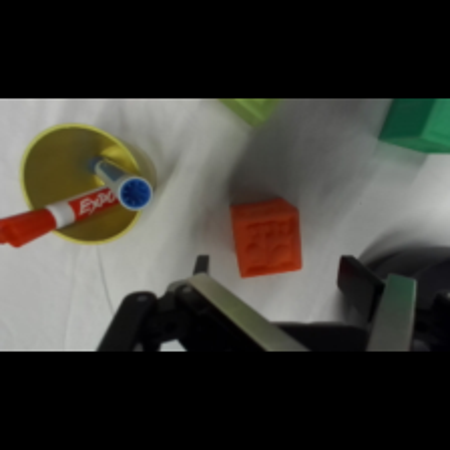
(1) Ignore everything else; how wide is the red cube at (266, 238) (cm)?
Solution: 5.5
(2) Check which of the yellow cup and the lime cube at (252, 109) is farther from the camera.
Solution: yellow cup
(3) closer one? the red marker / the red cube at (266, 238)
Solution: red marker
